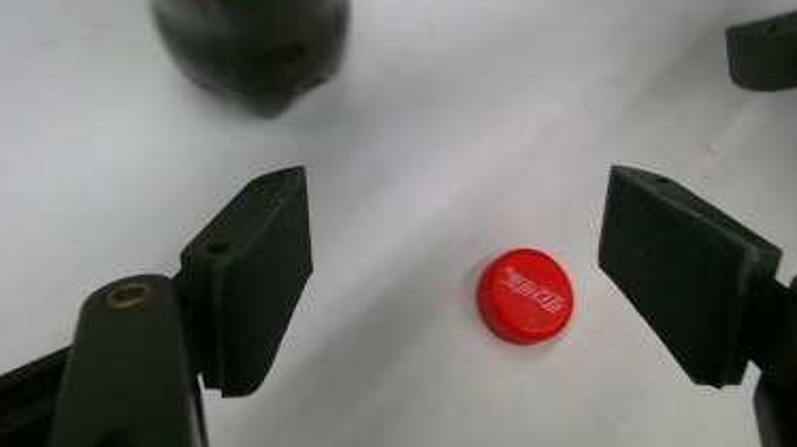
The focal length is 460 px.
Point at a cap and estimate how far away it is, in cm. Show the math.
Pixel: (525, 296)
Edges: (494, 260), (554, 334)
Apparent span = sqrt((554 - 494)^2 + (334 - 260)^2) = 95 px
Actual span ≈ 3.0 cm
Distance = focal length * actual span / apparent span = 460 * 3.0 / 95 = 14.5 cm
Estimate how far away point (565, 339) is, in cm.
15.7
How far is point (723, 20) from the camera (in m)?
0.237
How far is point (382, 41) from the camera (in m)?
0.188
